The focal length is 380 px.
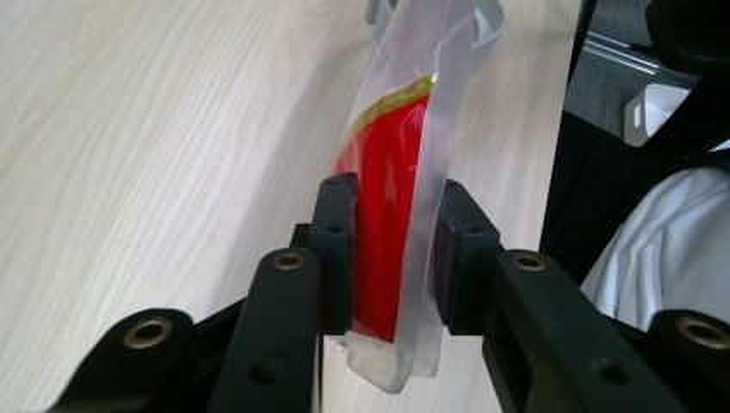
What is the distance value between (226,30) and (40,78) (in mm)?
157

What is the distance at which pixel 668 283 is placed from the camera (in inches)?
12.00

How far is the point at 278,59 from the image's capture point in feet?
1.11

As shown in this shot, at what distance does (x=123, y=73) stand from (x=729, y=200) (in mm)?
538

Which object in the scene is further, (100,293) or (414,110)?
(100,293)

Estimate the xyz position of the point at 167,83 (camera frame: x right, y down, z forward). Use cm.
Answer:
(-17.0, -10.6, 32.1)

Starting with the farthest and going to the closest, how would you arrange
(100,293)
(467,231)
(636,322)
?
(636,322), (100,293), (467,231)

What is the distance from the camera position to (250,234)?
287 mm

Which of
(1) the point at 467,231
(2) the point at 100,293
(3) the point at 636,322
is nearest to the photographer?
(1) the point at 467,231

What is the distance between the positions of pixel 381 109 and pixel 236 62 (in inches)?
11.10

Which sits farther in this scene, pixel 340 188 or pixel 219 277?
pixel 219 277

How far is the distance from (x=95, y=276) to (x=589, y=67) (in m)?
1.38

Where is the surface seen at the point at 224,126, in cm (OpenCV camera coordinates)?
(-11.8, -6.7, 31.3)

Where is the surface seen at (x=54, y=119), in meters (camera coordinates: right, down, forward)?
(-0.252, -0.071, 0.300)

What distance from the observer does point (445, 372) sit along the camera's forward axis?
0.881ft

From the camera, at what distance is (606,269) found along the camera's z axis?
344 mm

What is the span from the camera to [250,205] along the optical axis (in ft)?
0.96

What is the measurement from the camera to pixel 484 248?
0.08 m

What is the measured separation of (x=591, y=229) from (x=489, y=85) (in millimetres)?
189

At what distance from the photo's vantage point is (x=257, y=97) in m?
0.33

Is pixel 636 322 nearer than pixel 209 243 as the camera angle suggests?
No

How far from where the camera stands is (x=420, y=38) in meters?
0.10

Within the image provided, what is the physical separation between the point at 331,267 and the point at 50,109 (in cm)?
34.4
